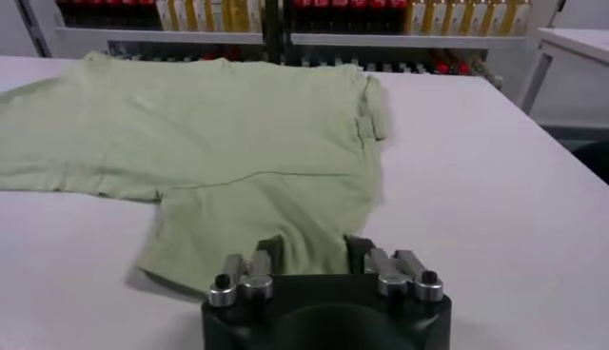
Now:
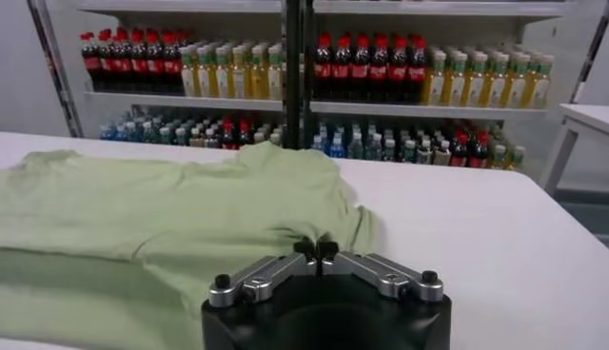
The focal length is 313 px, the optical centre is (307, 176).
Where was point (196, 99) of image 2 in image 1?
[174, 33]
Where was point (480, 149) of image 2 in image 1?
hidden
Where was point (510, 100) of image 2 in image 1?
[491, 27]
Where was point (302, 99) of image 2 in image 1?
[282, 31]
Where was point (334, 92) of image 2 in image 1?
[315, 23]
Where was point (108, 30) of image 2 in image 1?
out of view
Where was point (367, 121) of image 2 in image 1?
[350, 55]
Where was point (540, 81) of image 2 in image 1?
[521, 6]
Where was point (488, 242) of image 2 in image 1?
[435, 124]
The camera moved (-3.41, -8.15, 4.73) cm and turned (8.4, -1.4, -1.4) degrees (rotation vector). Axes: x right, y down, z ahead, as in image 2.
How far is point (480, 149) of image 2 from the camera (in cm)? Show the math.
In image 1: hidden, so can't triangulate
Depth by eye ≈ 124.5 cm
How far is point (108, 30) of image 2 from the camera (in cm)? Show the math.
In image 1: out of view, so can't triangulate
Depth by eye ≈ 131.4 cm
